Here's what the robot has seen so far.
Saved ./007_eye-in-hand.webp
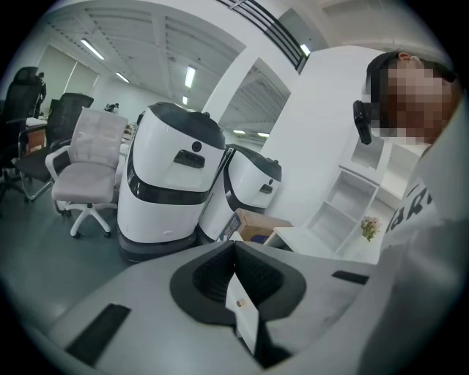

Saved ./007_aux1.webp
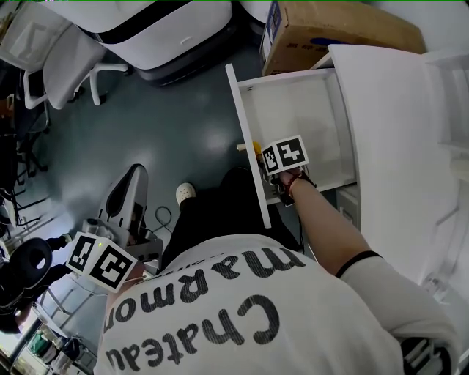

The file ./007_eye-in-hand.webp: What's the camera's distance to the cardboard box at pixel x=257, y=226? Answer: The photo places the cardboard box at pixel x=257, y=226 at a depth of 0.610 m.
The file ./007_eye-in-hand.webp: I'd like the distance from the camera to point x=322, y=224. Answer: Point x=322, y=224 appears at a camera distance of 0.763 m.
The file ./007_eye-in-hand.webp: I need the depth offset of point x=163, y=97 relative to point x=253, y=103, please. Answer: The distance from the camera to point x=163, y=97 exceeds that to point x=253, y=103 by 0.878 m.
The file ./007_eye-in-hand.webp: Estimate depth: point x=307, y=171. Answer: Point x=307, y=171 appears at a camera distance of 0.987 m.
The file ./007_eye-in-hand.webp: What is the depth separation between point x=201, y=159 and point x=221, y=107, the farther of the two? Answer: Measured from the camera, point x=221, y=107 sits behind point x=201, y=159 by 0.538 m.
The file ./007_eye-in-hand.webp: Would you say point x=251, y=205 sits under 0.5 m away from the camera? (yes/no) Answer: No.
